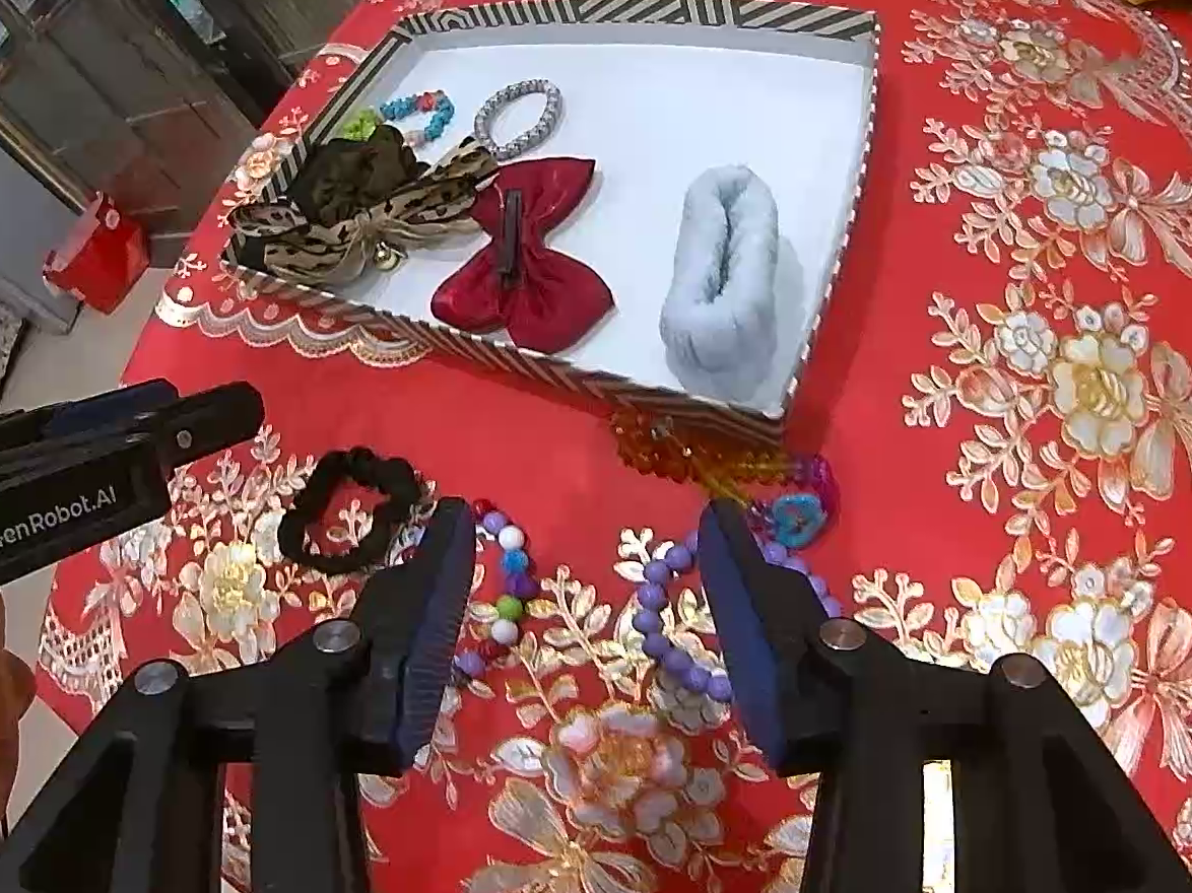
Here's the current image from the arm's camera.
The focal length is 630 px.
> Which direction word would guide someone correctly about where the pale scrunchie is relative to the red bow at pixel (528, 289), right or left?
Right
> When the pale scrunchie is pulled away from the leopard-print bow at pixel (432, 206), which side of the pale scrunchie goes first, left or right?
Right
> With focus locked on the leopard-print bow at pixel (432, 206), does the pale scrunchie sit in front of the focus or behind the focus?
In front of the focus
